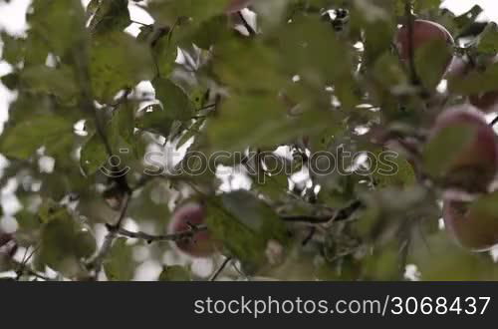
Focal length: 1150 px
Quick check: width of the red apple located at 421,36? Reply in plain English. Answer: From the image, the width of the red apple located at 421,36 is estimated at 0.07 m.
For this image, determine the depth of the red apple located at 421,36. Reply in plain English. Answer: The distance between the lens and the red apple located at 421,36 is 1.41 m.
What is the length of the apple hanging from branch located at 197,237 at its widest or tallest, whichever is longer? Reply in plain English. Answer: The maximum extent of the apple hanging from branch located at 197,237 is roughly 0.07 m.
